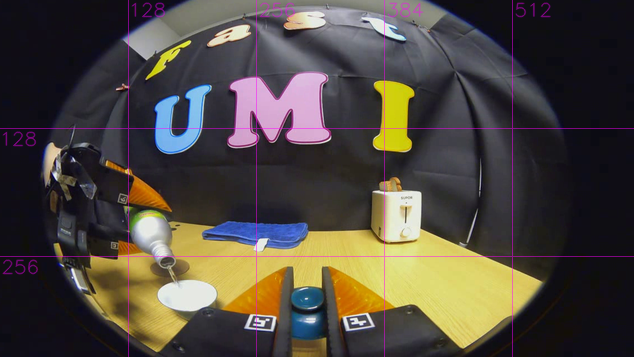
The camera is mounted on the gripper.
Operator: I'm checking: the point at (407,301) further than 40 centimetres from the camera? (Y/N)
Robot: N
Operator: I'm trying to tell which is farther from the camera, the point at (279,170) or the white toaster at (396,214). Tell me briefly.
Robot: The point at (279,170), it's more distant.
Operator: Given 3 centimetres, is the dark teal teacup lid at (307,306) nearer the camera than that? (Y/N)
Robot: N
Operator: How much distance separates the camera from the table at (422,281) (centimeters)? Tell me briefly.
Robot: 23.8 centimetres.
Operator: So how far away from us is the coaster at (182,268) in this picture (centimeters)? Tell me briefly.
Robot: Looks like 27.7 centimetres.
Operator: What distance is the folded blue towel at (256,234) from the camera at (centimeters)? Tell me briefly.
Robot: Roughly 58.1 centimetres from the viewpoint.
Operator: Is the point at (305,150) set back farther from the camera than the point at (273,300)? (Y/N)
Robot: Y
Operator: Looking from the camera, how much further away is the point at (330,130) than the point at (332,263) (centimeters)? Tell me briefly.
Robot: I'd say 25.1 centimetres.
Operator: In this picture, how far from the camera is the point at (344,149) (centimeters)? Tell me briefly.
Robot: The depth is 64.9 centimetres.
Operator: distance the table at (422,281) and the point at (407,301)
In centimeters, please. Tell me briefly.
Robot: Looks like 7.6 centimetres.
